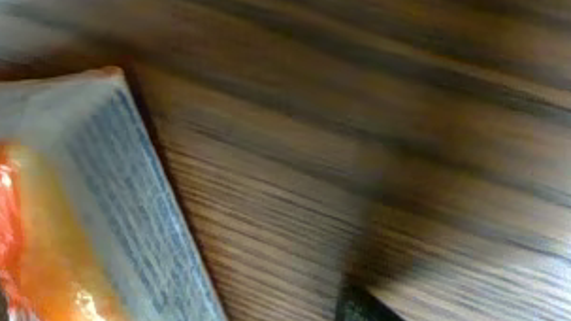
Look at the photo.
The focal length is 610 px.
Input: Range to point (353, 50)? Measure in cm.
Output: 7.6
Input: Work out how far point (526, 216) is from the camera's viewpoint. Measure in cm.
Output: 8.4
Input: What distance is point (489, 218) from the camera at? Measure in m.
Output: 0.085
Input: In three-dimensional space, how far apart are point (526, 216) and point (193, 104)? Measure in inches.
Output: 1.8
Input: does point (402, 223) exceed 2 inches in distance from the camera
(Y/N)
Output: Y.
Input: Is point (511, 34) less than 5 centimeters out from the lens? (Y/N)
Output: N.
